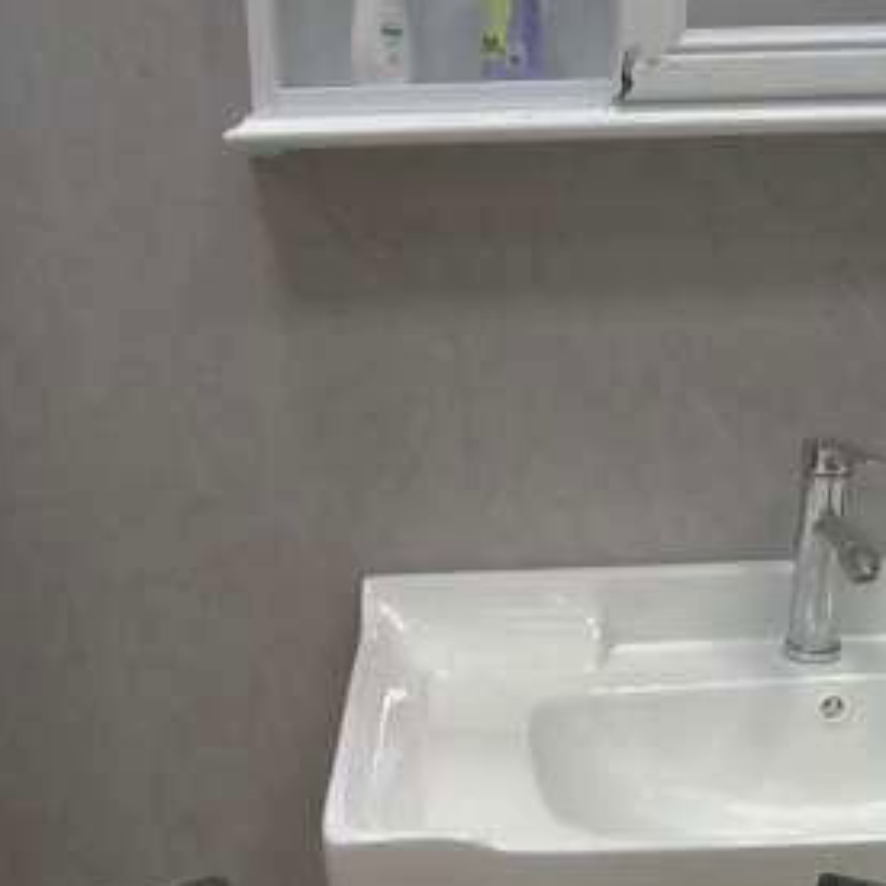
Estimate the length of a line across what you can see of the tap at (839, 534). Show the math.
True size ~ 19.2 cm
Edge pixels: (829, 661), (846, 446)
Size in the image = sqrt((846 - 829)**2 + (661 - 446)**2) = 216 px
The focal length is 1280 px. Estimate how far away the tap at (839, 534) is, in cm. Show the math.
Distance = focal length * true size / size in the image = 1280 * 19.2 / 216 = 113.8 cm
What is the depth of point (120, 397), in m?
1.112
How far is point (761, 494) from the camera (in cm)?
114.8
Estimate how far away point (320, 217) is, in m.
1.069
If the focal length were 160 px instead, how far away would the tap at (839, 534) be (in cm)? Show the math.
Distance = focal length * true size / size in the image = 160 * 19.2 / 216 = 14.2 cm
